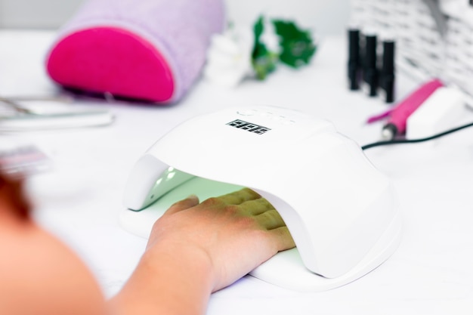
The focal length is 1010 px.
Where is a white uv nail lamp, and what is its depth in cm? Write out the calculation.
Pixel: (288, 179)
Edges: (149, 149), (399, 229)
Span in the image = sqrt((399 - 149)**2 + (229 - 149)**2) = 262 px
True span ~ 19.6 cm
Depth = focal length * true span / span in the image = 1010 * 19.6 / 262 = 75.6 cm
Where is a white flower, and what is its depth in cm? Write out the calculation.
Pixel: (230, 57)
Edges: (217, 83), (243, 29)
Span in the image = sqrt((243 - 217)**2 + (83 - 29)**2) = 60 px
True span ~ 7.3 cm
Depth = focal length * true span / span in the image = 1010 * 7.3 / 60 = 122.9 cm
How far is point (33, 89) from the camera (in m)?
1.207
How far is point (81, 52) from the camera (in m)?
1.130
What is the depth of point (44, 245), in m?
0.550
